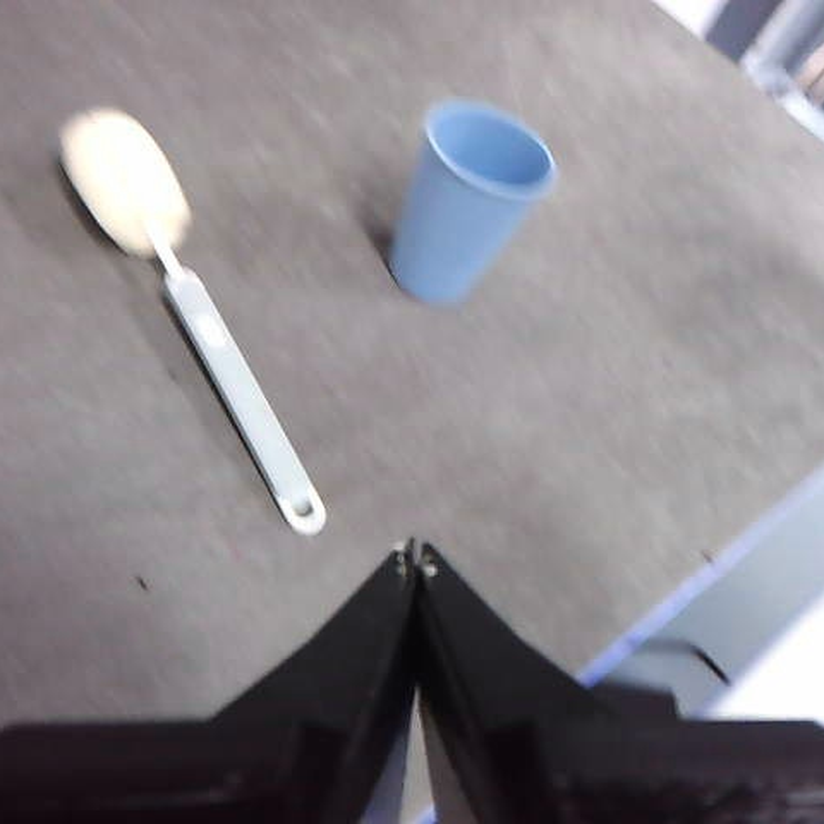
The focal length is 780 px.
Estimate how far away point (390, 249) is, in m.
0.531
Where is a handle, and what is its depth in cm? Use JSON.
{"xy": [301, 505], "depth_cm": 38.7}
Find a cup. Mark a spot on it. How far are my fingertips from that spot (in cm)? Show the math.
Where the fingertips would meet: at (414, 570), depth ≈ 13.3 cm
Cup: at (445, 222), depth ≈ 46.0 cm
Ahead = object depth − fingertip depth = 46.0 − 13.3 = 32.7 cm
Right of the fingertips ≈ 1.8 cm
Down from the fingertips ≈ -14.0 cm
Straight-line distance = √(ahead² + right² + down²) = √(32.7² + 1.8² + (-14.0)²) = 35.6 cm
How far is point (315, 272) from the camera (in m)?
0.492
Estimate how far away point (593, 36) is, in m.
0.850
